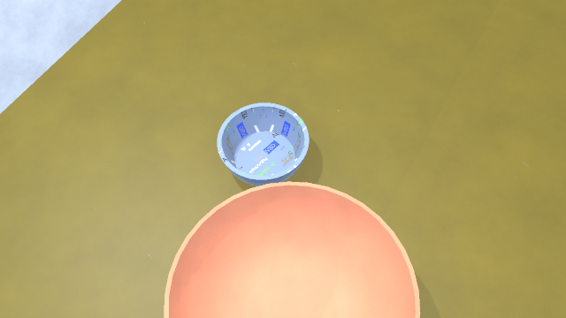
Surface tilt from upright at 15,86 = 0 deg
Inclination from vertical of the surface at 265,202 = 27 deg
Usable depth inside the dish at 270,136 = 27 mm
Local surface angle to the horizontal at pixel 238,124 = 75 deg
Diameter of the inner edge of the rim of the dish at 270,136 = 68 mm
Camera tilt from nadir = 31 deg
